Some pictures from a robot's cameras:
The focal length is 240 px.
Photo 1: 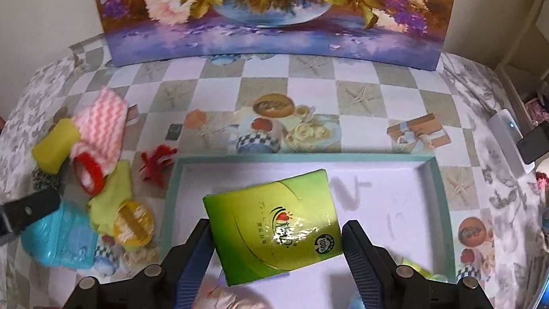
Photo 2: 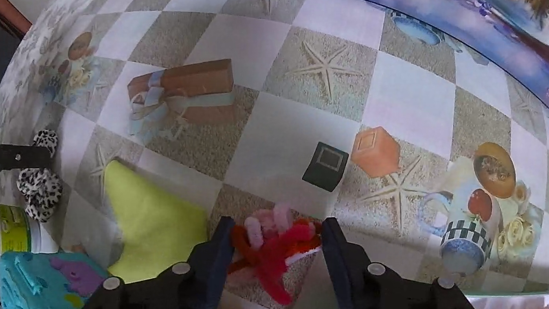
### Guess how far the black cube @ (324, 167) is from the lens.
Approximately 13.7 centimeters

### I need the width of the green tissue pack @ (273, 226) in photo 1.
Approximately 6.0 centimeters

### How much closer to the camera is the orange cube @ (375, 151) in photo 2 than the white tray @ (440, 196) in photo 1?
8.5 centimeters

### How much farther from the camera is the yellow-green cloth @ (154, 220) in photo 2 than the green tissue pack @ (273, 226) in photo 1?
2.7 centimeters

